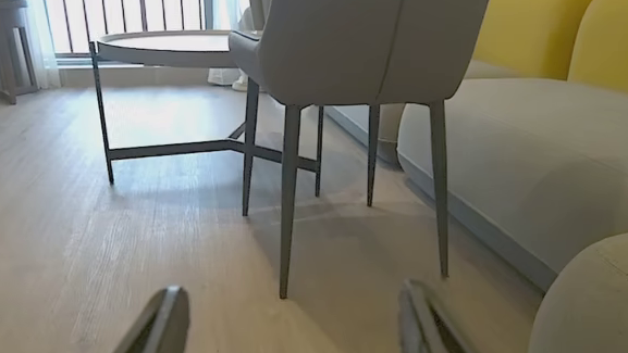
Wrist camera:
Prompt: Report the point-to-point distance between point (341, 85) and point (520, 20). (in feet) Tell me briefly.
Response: Straight-line distance, point (341, 85) to point (520, 20): 4.6 feet.

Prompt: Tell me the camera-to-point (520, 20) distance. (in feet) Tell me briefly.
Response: The distance from the camera to point (520, 20) is 7.0 feet.

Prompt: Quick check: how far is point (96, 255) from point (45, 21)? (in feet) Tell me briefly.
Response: The distance from point (96, 255) to point (45, 21) is 8.7 feet.

